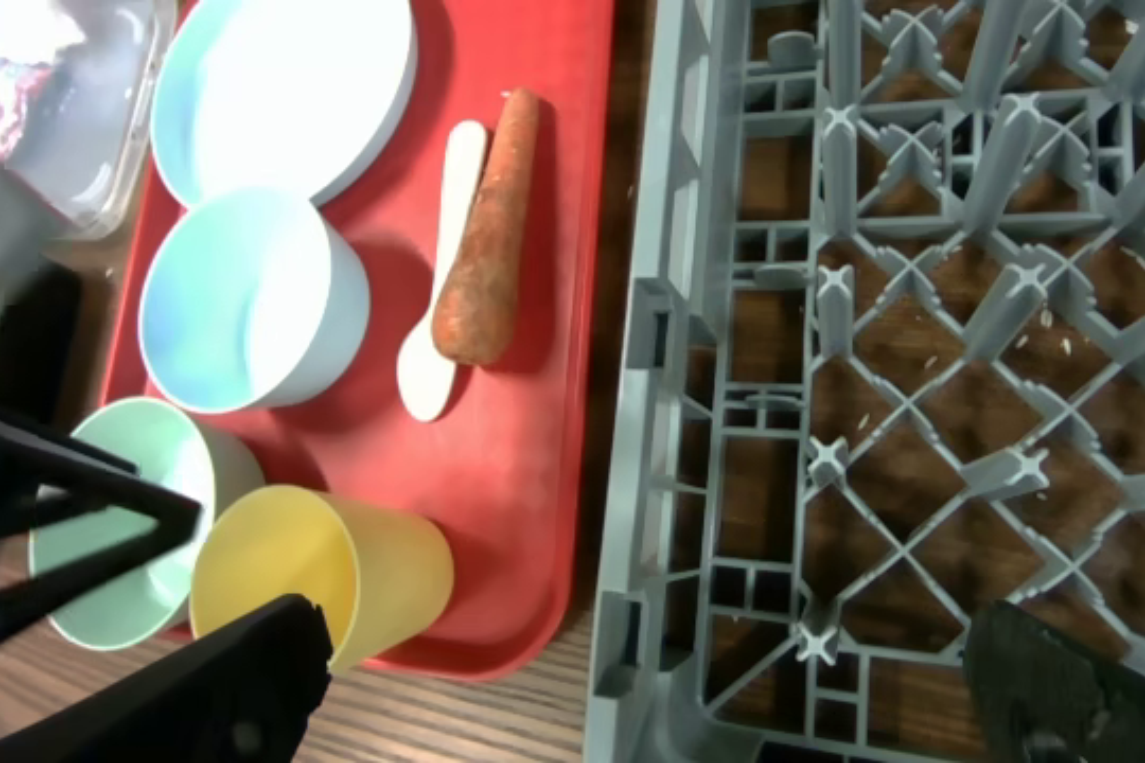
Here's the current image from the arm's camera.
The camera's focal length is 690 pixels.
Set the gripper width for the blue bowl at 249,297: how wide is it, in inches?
Looks like 4.6 inches.
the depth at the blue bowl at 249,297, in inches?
Depth: 15.1 inches.
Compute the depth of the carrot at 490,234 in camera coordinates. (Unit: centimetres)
31.7 centimetres.
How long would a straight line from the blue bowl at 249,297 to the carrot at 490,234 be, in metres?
The distance is about 0.166 metres.
